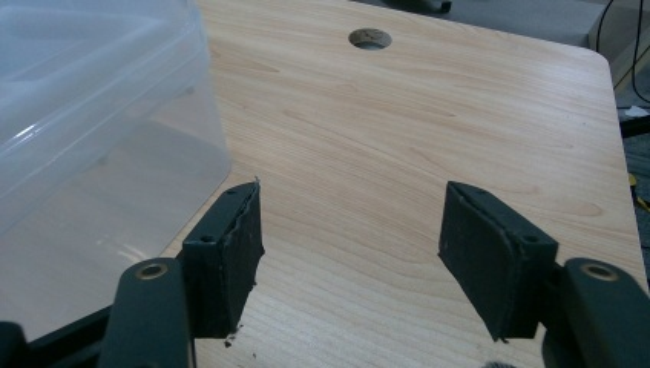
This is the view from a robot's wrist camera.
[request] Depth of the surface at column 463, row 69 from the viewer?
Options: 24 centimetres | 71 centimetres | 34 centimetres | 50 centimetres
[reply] 34 centimetres
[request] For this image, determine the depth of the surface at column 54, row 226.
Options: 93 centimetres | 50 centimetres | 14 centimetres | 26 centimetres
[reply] 14 centimetres
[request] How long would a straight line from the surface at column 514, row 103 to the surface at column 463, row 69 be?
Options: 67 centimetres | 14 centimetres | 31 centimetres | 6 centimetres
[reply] 6 centimetres
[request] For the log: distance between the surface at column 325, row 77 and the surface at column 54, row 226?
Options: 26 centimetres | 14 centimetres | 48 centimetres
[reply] 26 centimetres
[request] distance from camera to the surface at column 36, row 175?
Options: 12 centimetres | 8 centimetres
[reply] 12 centimetres
